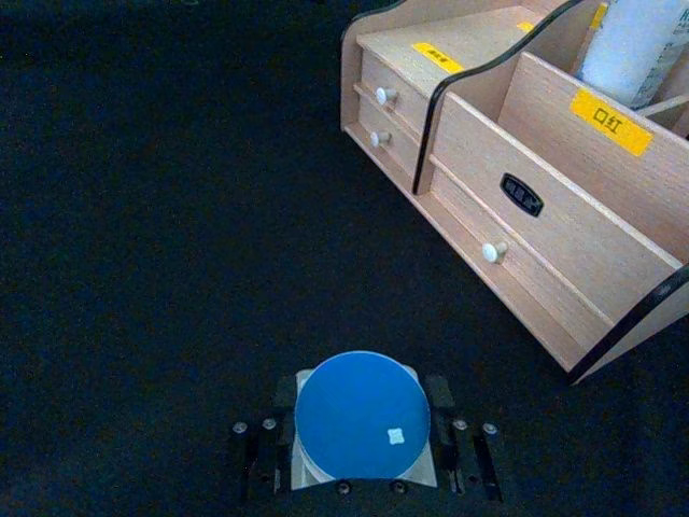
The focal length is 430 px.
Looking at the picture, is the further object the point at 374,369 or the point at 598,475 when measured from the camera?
the point at 598,475

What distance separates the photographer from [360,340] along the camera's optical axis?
24.9cm

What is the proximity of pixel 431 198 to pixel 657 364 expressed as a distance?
0.17m

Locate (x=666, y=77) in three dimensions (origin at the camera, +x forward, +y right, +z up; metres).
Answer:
(0.252, 0.195, 0.109)

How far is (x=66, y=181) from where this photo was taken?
32.8 cm

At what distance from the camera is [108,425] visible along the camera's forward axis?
0.21m

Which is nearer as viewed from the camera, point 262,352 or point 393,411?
point 393,411

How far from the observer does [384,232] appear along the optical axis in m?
0.31

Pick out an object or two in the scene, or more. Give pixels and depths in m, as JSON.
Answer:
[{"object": "watermelon frost", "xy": [357, 414], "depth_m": 0.147}]

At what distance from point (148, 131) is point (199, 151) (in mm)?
57

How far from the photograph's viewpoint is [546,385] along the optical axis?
23.4 centimetres

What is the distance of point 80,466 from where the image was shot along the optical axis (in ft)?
0.66

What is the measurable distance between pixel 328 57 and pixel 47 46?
12.30 inches

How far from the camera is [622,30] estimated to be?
0.22m

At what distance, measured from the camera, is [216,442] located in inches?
8.26

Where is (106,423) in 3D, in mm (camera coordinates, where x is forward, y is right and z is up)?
(214, -120, -84)

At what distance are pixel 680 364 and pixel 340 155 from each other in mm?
275

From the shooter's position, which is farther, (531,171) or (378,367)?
(531,171)
